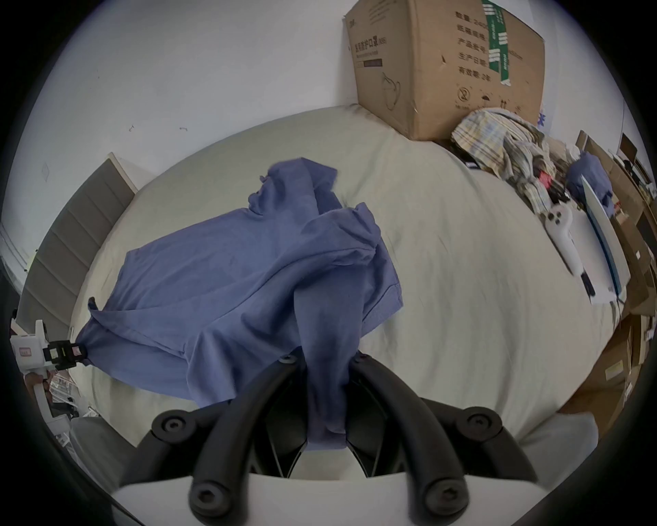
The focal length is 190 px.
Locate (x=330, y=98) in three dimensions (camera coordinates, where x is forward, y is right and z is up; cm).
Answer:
(73.0, 0.8, 81.2)

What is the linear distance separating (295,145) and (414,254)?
1.440 feet

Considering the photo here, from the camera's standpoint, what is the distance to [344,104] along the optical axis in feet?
2.46

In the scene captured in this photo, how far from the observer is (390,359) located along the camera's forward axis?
0.15 m

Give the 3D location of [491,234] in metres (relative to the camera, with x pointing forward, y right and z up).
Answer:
(0.204, 0.224, 0.040)

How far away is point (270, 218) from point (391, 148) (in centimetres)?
31.3

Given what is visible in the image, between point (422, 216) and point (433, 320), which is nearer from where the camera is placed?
point (433, 320)

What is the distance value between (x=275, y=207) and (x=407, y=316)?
22.5 centimetres

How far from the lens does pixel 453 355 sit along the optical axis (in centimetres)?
14.1

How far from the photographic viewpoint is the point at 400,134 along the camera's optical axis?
42.3cm

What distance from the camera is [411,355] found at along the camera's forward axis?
5.91 inches

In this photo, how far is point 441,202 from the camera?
0.817 feet

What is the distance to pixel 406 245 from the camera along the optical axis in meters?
0.22

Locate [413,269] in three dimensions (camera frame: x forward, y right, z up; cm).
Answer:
(19.8, 9.2, -0.6)

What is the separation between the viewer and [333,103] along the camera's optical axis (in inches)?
29.64

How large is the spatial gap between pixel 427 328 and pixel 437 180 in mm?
253

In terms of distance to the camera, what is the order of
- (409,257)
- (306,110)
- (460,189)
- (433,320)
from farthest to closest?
1. (306,110)
2. (460,189)
3. (409,257)
4. (433,320)

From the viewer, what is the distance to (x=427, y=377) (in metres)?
0.14

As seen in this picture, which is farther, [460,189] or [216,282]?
[460,189]

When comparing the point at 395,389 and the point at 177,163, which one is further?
the point at 177,163

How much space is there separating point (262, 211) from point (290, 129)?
49.1cm

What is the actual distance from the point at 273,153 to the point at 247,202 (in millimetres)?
216

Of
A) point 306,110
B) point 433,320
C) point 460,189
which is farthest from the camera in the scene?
point 306,110
